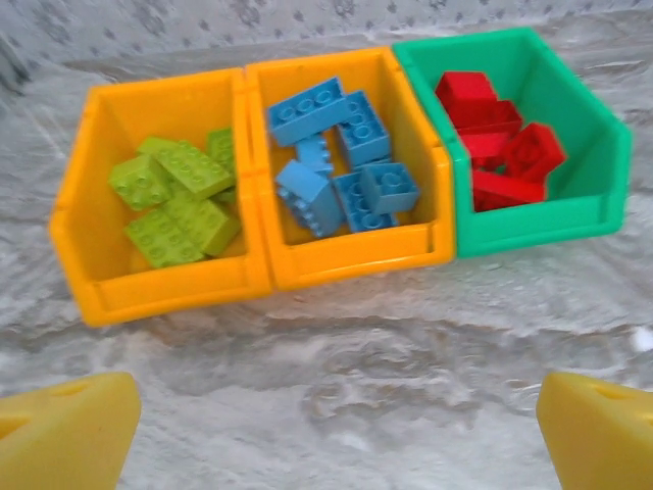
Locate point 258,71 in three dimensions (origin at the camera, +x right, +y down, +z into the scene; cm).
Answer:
(-5.7, -13.5, 31.1)

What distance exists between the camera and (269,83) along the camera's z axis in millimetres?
321

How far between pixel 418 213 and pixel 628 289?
0.511 feet

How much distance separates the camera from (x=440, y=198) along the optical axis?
0.830 ft

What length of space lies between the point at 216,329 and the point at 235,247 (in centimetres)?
6.5

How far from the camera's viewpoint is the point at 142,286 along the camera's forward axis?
248 millimetres

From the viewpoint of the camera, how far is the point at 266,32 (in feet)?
1.640

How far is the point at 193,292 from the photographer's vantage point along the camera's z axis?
0.252 metres

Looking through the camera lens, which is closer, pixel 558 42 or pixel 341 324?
pixel 341 324

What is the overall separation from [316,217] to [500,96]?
0.216 m

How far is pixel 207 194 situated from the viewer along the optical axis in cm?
29.4

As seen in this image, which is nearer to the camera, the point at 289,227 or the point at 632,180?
the point at 289,227

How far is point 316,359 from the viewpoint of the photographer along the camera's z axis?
26.0cm

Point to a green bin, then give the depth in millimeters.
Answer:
(536, 219), 265 millimeters

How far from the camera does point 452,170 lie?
25.0 cm

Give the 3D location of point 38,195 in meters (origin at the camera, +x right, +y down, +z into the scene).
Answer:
(-0.263, -0.045, 0.355)

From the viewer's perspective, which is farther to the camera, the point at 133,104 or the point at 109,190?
the point at 133,104

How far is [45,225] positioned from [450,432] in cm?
35.2
